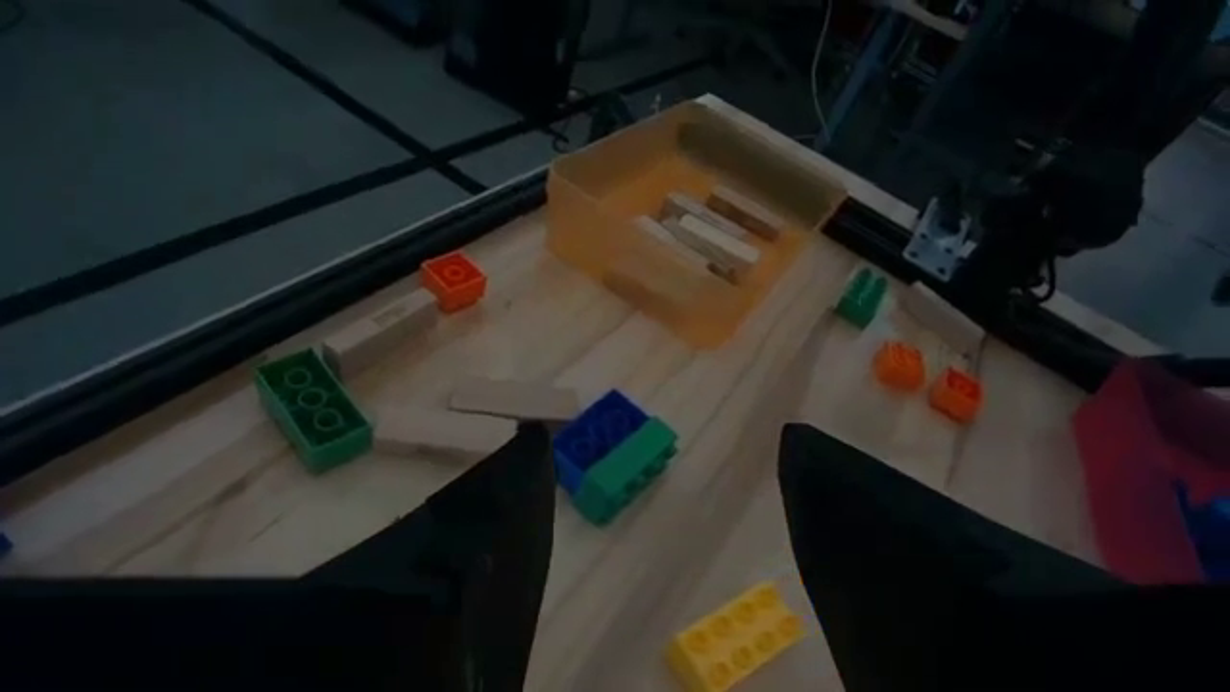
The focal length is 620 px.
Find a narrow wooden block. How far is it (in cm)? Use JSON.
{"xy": [356, 346], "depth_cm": 35.0}
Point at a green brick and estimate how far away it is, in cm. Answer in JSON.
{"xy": [327, 429], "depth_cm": 31.0}
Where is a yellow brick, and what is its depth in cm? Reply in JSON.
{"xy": [737, 641], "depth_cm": 29.9}
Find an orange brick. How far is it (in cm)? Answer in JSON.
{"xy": [954, 391], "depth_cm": 49.3}
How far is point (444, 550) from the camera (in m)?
0.063
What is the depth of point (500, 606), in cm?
7.1
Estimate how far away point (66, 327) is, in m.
1.243
